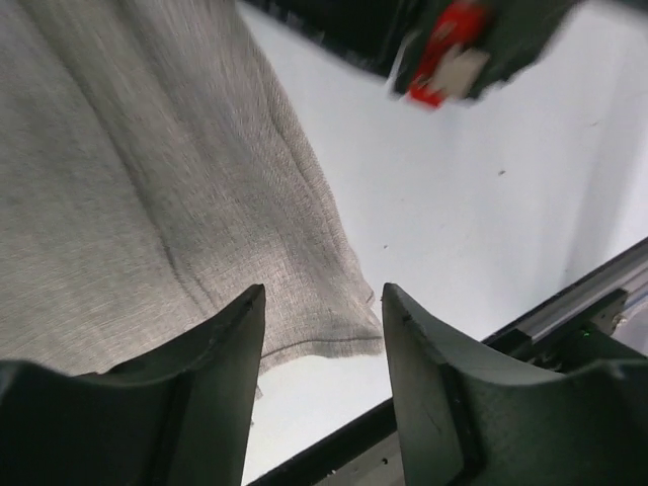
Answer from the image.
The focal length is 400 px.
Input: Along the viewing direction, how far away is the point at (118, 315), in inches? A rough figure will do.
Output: Around 6 inches.
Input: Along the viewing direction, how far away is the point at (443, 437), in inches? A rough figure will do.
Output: Around 3 inches.
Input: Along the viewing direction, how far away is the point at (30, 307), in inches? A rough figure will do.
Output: Around 5 inches.
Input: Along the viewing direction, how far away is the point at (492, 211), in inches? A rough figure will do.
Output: Around 10 inches.
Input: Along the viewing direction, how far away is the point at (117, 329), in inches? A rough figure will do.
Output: Around 6 inches.
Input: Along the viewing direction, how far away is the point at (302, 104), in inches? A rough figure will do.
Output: Around 6 inches.
